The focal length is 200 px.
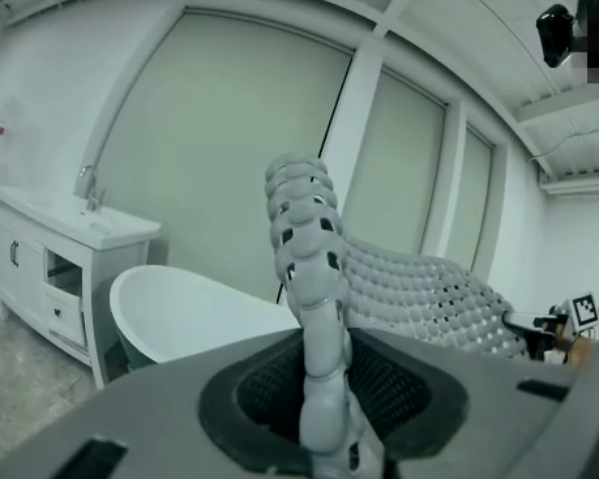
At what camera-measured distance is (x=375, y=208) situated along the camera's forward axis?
136.4 centimetres

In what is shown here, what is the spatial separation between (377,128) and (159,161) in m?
1.566

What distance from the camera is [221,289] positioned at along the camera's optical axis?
1099 mm

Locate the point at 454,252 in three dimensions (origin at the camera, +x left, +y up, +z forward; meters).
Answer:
(-1.449, -0.140, 1.518)

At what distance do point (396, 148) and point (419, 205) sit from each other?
0.505 m

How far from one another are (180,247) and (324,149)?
1.133 metres

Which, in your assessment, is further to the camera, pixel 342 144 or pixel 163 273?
pixel 342 144

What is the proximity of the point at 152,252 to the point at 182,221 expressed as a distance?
0.308 meters

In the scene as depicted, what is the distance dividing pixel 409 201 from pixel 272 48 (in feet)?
5.258

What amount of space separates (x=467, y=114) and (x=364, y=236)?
1.595 m

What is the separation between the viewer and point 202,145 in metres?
1.165

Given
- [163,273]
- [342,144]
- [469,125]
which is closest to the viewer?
[163,273]

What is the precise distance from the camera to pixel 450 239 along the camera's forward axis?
1.494 m

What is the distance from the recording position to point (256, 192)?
1.247 m

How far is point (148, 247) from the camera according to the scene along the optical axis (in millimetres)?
1034

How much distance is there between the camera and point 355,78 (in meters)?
1.092

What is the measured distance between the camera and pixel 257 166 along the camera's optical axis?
1.227 m

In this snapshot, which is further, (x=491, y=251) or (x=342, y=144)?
(x=491, y=251)

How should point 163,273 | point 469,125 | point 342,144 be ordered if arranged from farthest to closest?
1. point 469,125
2. point 342,144
3. point 163,273

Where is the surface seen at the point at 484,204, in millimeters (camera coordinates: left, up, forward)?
(-1917, 353, 1509)

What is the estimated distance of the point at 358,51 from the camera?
1.087 meters

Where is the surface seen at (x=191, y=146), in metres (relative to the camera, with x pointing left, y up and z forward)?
(0.723, 0.594, 1.156)

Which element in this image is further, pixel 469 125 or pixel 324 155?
pixel 469 125
